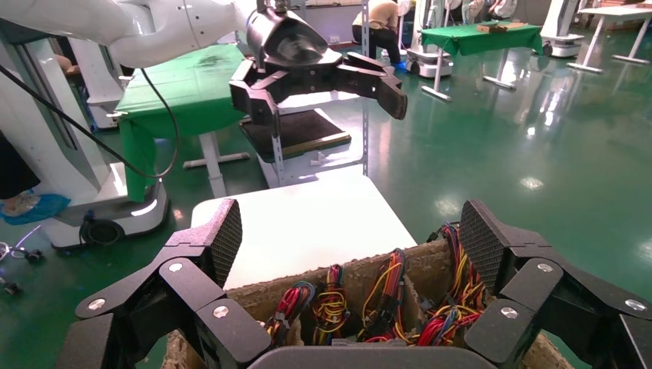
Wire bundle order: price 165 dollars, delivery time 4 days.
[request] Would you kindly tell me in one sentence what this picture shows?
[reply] It shows a robot gripper's view of bundled wires in a brown container, with another robot arm and several tables in a green-floored room.
[request] Camera-to-spot at pixel x=410, y=273 range (centimeters)? Format: JSON
[reply] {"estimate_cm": 48.4}
[request] Give me the depth of the spot at pixel x=472, y=278. Report lengths in centimeters. Format: JSON
[reply] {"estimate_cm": 42.2}
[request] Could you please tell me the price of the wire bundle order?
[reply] The price of the wire bundle order is 165 dollars.
[request] How far is the point at x=370, y=270 from where the picture was taken (centimeters)? Format: JSON
[reply] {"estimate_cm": 46.1}
[request] If you stretched a string from the point at x=370, y=270 straight to the spot at pixel x=434, y=264, how long would it be (centimeters)? Format: JSON
[reply] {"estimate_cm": 10.0}
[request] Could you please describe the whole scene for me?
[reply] This is an indoor workspace with a shiny green floor, seen from a camera looking out past a pair of black gripper fingers. In front of the camera is a brown, rough-edged container holding bundles of colourful wires, with a white surface just behind it. A white robot arm with a black gripper reaches in from the upper left, and there are tables, some with green covers, further back.
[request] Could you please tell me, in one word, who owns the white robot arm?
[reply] Unknown
